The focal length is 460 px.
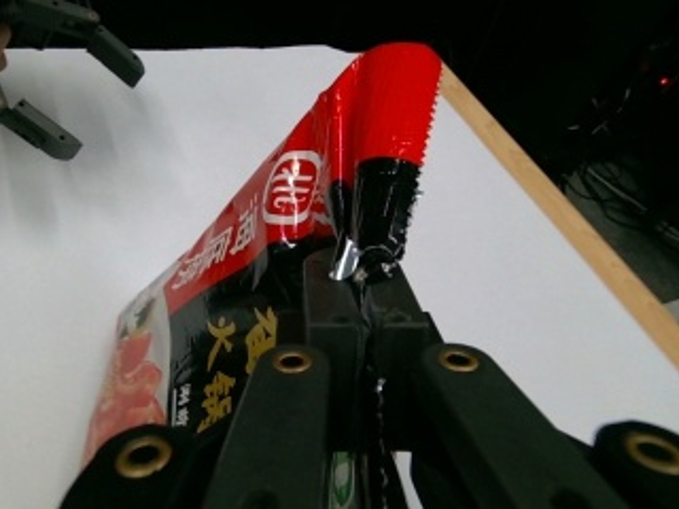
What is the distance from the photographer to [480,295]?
1.204 ft

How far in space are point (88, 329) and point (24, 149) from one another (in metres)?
0.156

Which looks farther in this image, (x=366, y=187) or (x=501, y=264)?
(x=501, y=264)

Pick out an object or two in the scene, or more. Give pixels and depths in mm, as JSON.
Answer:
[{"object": "packet", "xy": [285, 236], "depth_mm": 126}]

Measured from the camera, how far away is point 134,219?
311 mm

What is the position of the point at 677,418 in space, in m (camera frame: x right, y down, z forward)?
(0.248, 0.121, 0.354)

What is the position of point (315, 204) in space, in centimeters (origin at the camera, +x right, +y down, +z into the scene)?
(-0.7, -1.4, 12.5)

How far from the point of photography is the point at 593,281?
1.368 ft

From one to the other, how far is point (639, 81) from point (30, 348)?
75.78 inches

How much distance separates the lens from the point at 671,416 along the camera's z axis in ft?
1.160

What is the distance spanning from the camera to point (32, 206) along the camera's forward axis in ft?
0.962

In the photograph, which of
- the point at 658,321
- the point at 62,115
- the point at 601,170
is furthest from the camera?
the point at 601,170

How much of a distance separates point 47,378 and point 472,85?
1632mm

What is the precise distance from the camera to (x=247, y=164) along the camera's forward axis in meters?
0.374

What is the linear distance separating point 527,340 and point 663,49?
5.476 ft

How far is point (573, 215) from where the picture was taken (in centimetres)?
49.8

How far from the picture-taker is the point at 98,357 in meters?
0.251

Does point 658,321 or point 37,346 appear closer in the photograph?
point 37,346
